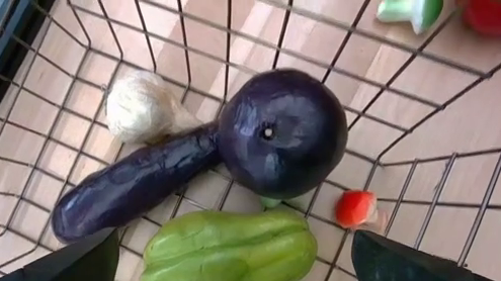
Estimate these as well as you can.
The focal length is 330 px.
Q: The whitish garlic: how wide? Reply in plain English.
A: The true width of the whitish garlic is 1.8in.
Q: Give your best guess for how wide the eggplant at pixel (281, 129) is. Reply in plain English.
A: In reality, the eggplant at pixel (281, 129) is 2.5in wide.
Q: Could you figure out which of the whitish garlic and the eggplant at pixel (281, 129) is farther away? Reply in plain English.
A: Seen from the camera, of the whitish garlic and the eggplant at pixel (281, 129) the further one is the whitish garlic.
